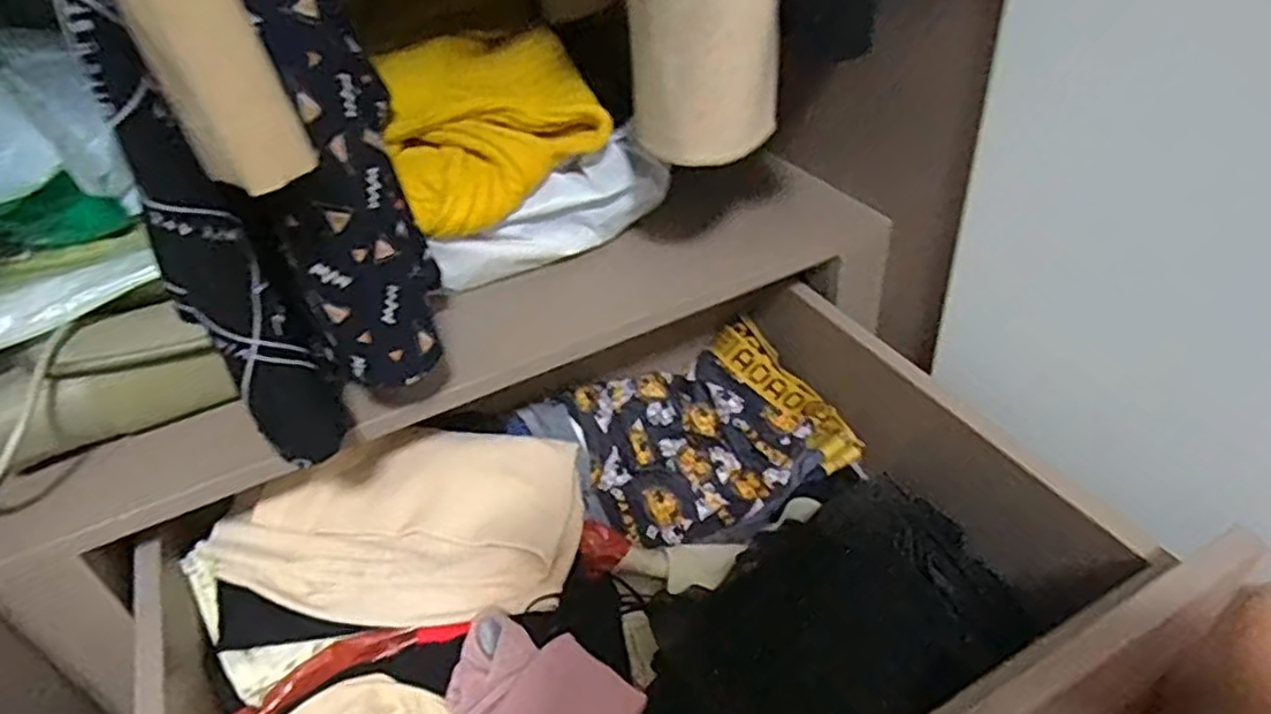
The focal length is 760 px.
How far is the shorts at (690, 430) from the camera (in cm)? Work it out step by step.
Opposite edges: (597, 506), (830, 404)
Actual size ~ 23.8 cm
Size in the image = sqrt((830 - 597)**2 + (506 - 404)**2) = 254 px
Depth = focal length * actual size / size in the image = 760 * 23.8 / 254 = 71.2 cm
